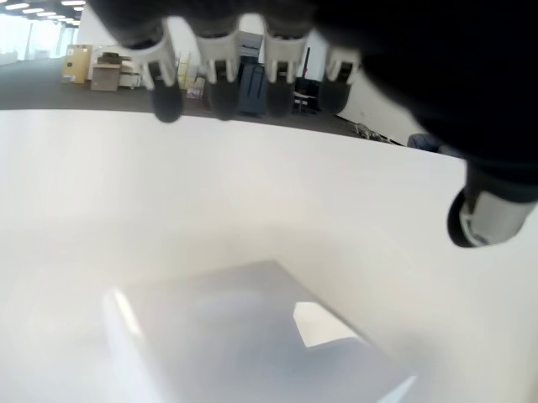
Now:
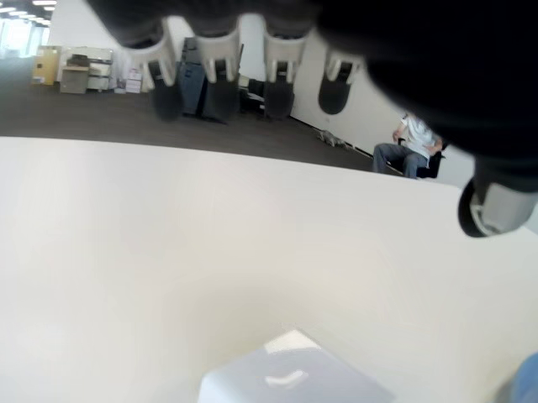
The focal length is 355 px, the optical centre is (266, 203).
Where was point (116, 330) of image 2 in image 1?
[52, 267]
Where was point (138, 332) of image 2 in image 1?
[76, 271]
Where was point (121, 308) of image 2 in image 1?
[68, 246]
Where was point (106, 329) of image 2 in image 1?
[42, 266]
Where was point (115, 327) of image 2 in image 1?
[53, 265]
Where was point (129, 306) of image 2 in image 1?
[78, 244]
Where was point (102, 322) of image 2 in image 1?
[41, 259]
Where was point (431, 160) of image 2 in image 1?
hidden
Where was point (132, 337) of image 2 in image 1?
[67, 276]
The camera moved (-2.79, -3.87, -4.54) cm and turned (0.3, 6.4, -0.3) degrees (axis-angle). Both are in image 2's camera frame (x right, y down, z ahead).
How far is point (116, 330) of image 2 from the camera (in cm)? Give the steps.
In image 1: (52, 267)
Lens distortion: too large to triangulate
Depth by eye ≈ 16.2 cm
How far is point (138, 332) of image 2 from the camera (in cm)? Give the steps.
In image 1: (76, 271)
Lens distortion: too large to triangulate
Depth by eye ≈ 16.6 cm
